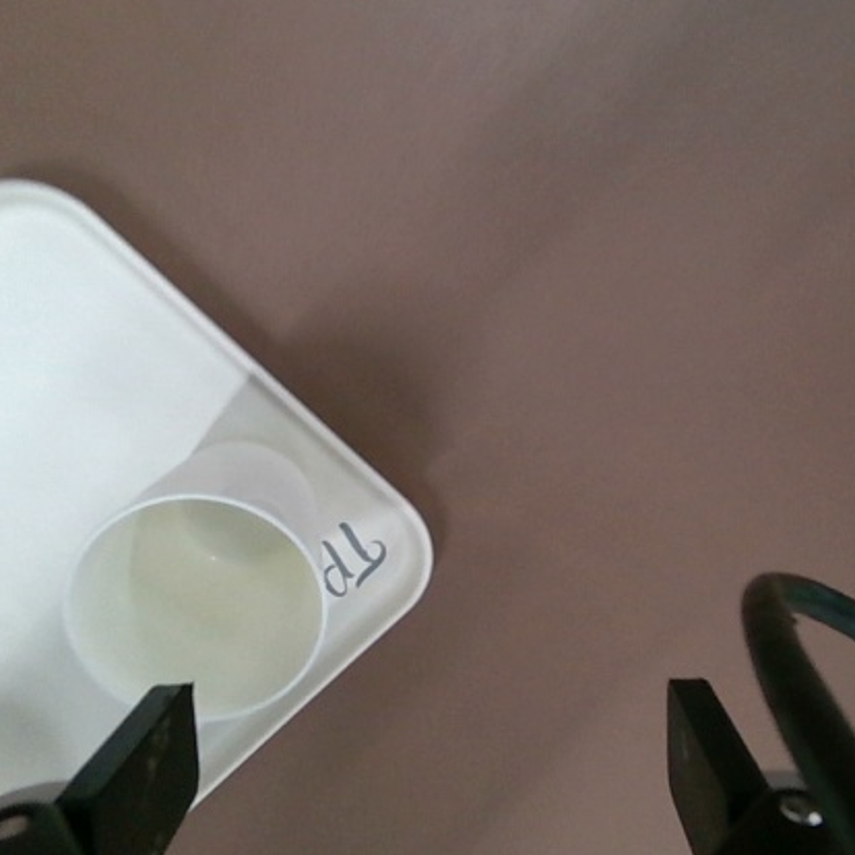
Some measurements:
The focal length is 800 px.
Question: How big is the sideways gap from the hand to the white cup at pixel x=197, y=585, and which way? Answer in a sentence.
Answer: That's 10.4 centimeters to the left.

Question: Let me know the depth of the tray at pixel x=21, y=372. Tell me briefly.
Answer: Around 29.3 centimeters.

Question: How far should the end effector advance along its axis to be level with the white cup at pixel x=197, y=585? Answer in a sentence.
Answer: That'd be 15.7 centimeters.

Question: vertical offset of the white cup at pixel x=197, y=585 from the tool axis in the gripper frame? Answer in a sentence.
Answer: Move the gripper 3.3 centimeters down.

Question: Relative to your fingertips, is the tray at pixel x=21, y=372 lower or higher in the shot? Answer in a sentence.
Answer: In the shot, the tray at pixel x=21, y=372 appears higher than the fingertips.

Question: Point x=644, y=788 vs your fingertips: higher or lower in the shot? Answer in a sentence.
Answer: Point x=644, y=788 is lower in the shot.

